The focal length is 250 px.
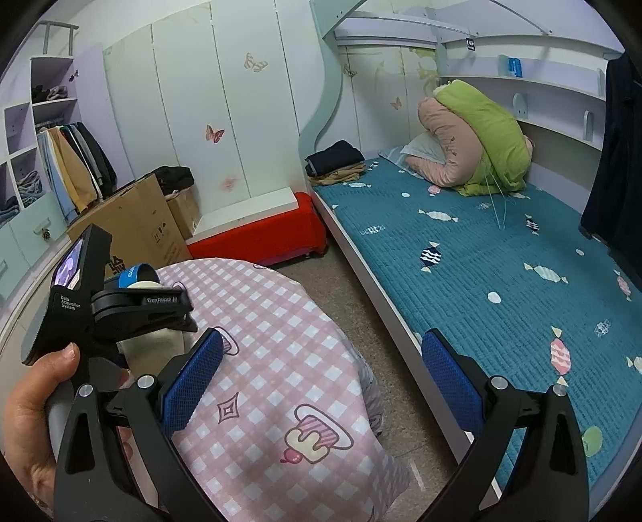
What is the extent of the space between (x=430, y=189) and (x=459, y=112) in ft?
1.443

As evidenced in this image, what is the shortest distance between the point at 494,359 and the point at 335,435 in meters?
0.446

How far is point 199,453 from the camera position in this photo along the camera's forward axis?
144 millimetres

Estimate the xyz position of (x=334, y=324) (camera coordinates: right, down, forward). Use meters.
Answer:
(0.014, 0.064, 0.246)

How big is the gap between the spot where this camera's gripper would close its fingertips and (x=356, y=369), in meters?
0.096

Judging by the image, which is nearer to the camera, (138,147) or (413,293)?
(413,293)

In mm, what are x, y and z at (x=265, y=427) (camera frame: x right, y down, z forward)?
(-45, 134, 165)

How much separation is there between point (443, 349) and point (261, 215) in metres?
1.331

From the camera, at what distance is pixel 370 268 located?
77.5cm

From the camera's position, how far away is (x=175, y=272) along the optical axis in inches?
15.12

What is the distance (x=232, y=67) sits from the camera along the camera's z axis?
1.067 m

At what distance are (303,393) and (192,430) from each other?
0.371ft

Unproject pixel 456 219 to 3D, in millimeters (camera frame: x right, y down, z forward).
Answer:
(530, -162, 863)

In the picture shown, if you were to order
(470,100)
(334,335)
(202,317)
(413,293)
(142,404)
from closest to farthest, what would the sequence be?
1. (142,404)
2. (334,335)
3. (202,317)
4. (413,293)
5. (470,100)

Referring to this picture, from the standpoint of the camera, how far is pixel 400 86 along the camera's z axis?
1.332 metres

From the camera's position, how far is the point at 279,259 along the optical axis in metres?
1.456

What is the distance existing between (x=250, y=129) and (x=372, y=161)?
32.30 inches

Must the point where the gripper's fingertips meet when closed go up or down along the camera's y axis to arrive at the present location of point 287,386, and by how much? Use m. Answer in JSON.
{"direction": "down", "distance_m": 0.072}

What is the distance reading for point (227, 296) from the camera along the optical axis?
0.308 metres

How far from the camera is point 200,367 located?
0.090 meters

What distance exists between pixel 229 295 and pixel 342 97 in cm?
150.8

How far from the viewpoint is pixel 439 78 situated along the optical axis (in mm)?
1304

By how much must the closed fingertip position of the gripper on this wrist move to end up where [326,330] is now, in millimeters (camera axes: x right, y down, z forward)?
(4, 31, 108)

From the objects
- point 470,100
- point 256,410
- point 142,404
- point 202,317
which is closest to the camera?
point 142,404

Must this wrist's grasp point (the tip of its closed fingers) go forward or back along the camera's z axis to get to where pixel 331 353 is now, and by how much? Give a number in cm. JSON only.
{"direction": "forward", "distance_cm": 8.6}

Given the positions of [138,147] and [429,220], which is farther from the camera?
[138,147]

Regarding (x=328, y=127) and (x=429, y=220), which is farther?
(x=328, y=127)
